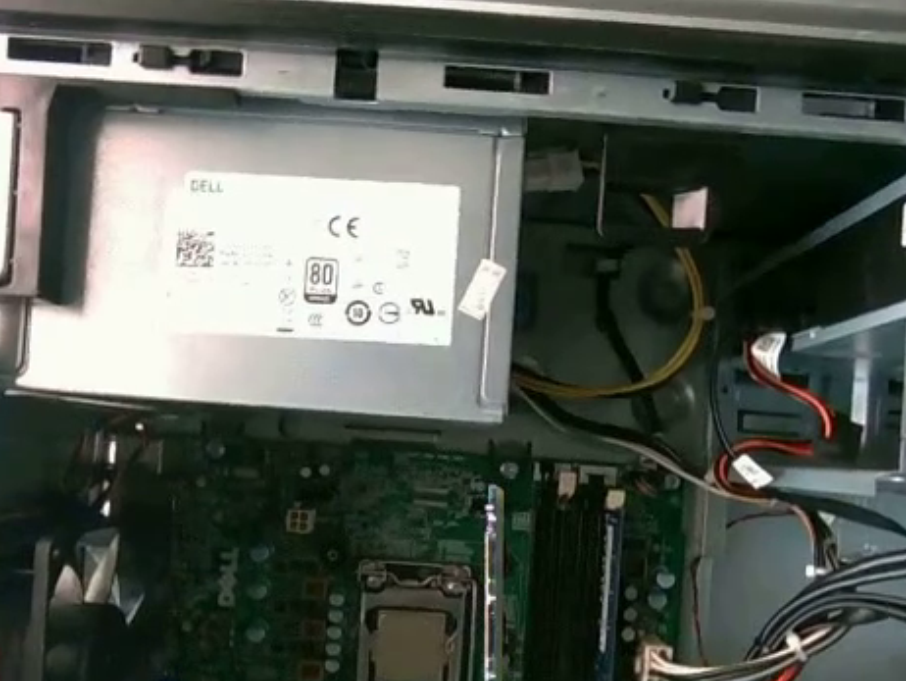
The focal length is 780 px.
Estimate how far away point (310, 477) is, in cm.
34.7
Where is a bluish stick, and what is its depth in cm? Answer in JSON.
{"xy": [614, 607], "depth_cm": 33.2}
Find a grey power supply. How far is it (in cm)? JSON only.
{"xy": [253, 250], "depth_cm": 20.6}
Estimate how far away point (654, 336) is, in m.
0.357
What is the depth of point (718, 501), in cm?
35.2
